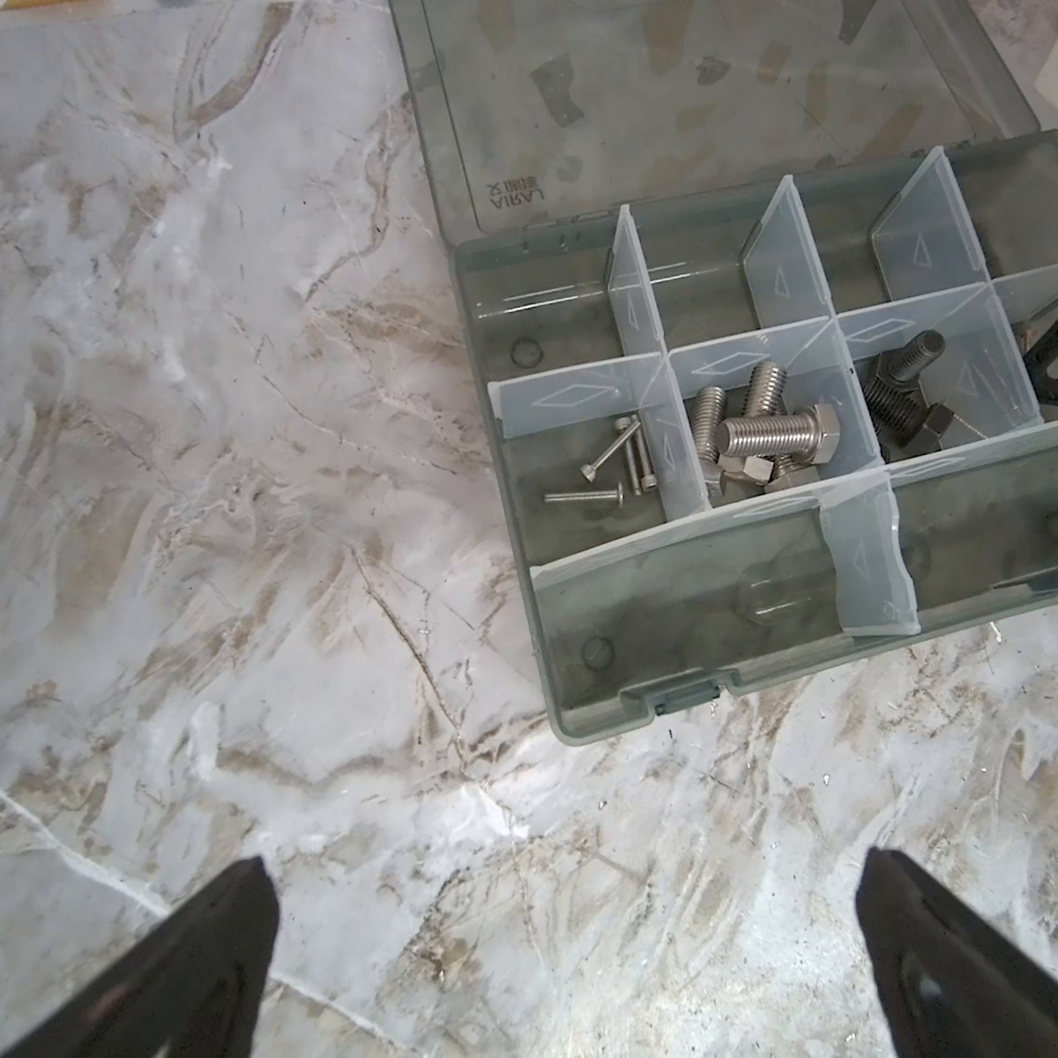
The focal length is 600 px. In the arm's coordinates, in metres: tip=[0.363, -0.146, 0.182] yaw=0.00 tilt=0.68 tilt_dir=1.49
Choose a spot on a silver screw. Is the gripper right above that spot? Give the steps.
Silver screw: at (596, 494)
Where the gripper would land: (539, 767)
Gap right in the image ≈ 0.026 m
Gap up in the image ≈ 0.114 m
Image right, in the arm's axes = (cos(yaw), sin(yaw)) = (cos(0.00), sin(0.00)) = (1.000, 0.000)
Image up, in the arm's axes = (-sin(yaw), cos(yaw)) = (0.000, 1.000)
Move = gap right * image right + gap up * image up = 0.026 * (1.000, 0.000) + 0.114 * (0.000, 1.000) = (0.026, 0.114) m
Goal = tip + move = (0.363, -0.146) + (0.026, 0.114) = (0.389, -0.032) m
Distance to move = sqrt(0.026^2 + 0.114^2) = 0.117 m
Lined up (within 0.02 m)? 0.117 >= 0.02, so no
